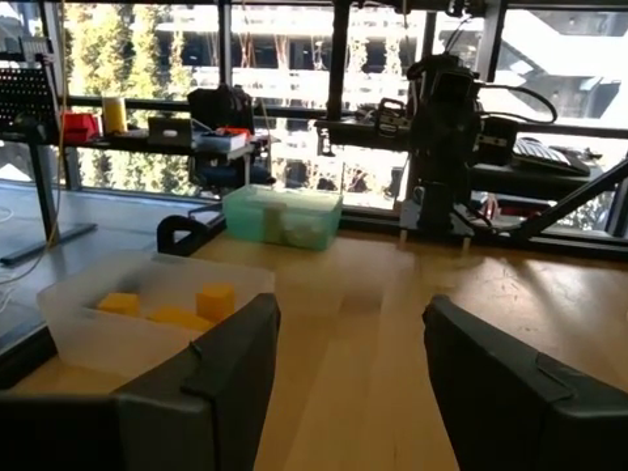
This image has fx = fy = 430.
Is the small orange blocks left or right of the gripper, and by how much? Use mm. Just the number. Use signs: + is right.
-107
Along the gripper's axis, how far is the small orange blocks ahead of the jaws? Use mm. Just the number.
286
